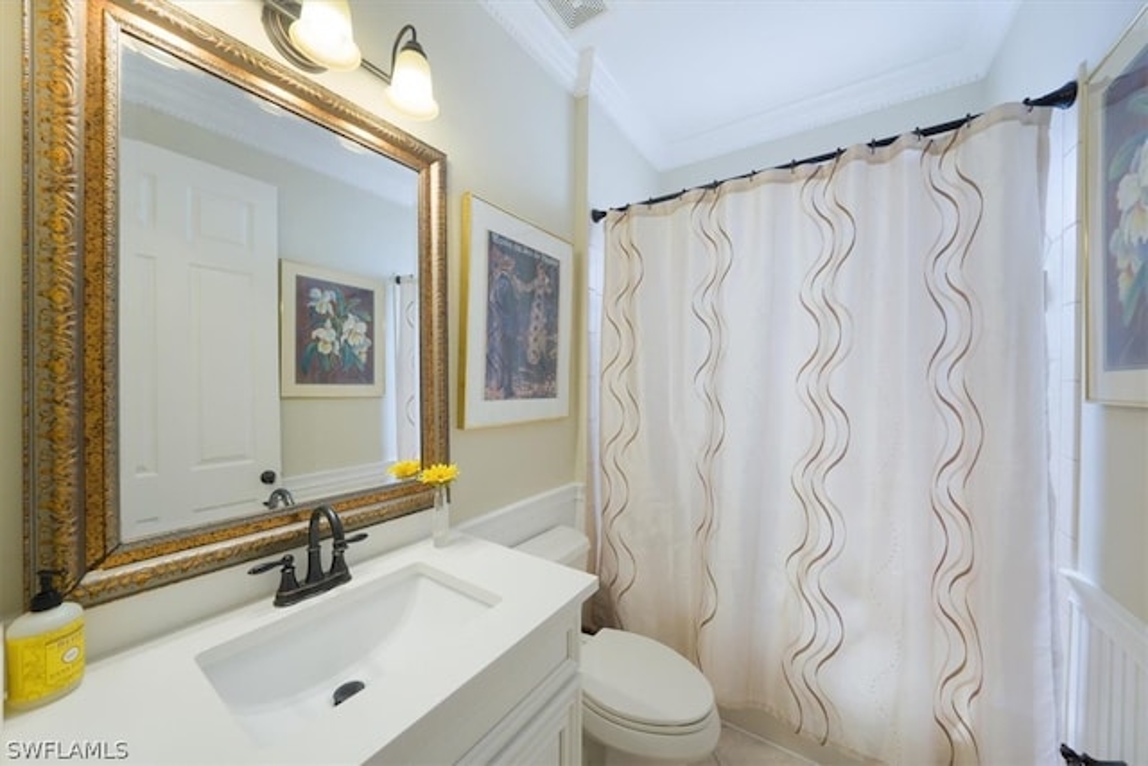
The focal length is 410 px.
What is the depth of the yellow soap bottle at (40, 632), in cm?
52.3
